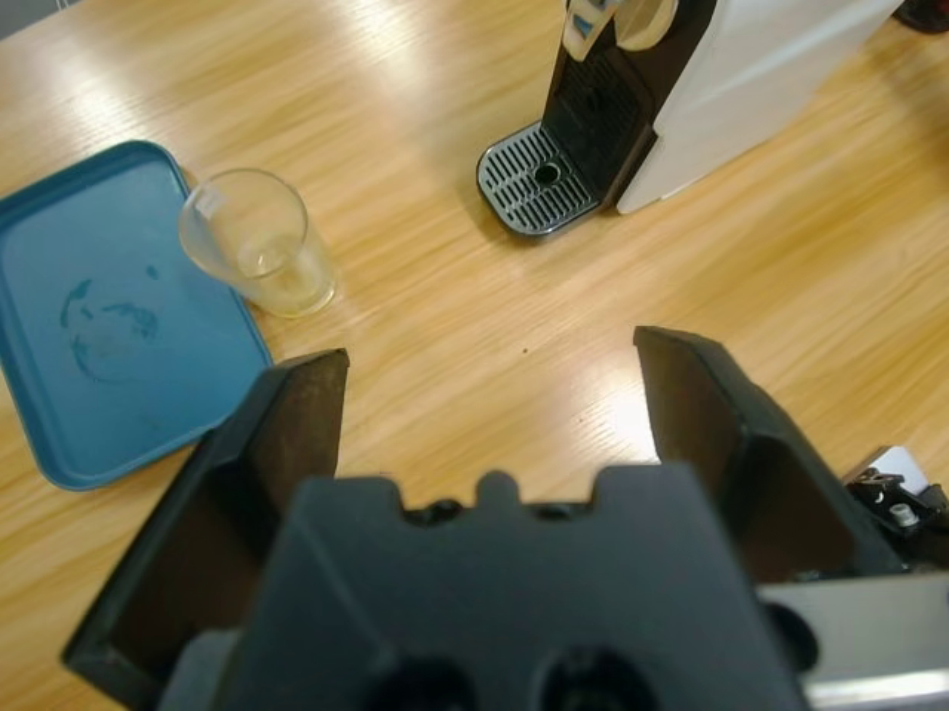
required jaw opening for the drip tray at 528,181 (centimeters): 7.3
measured distance the coffee machine at 668,88 to the drip tray at 528,181 (centimeters): 12.7
the coffee machine depth (from camera) (centimeters): 23.1
